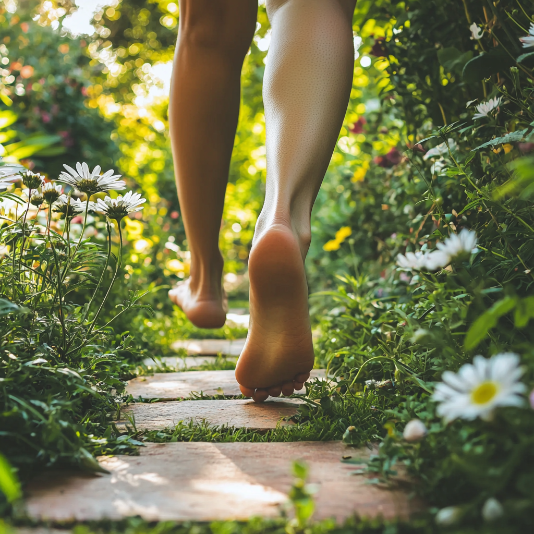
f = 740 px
Input: I'm curious how long the white daisy at <481, 387> is. In m, please. Number only.
Output: 0.084
Input: Next: overall length of the stepping stone at <213, 484>. In m, please. Number only.
Output: 0.390
Input: Which sits in front relative to the camera, the flower stem at <113, 279> or the stepping stone at <213, 484>?
Output: stepping stone
Input: How far does the white daisy at <481, 387> lie from the point of view of this shot? In m, please. Number only.
Output: 0.682
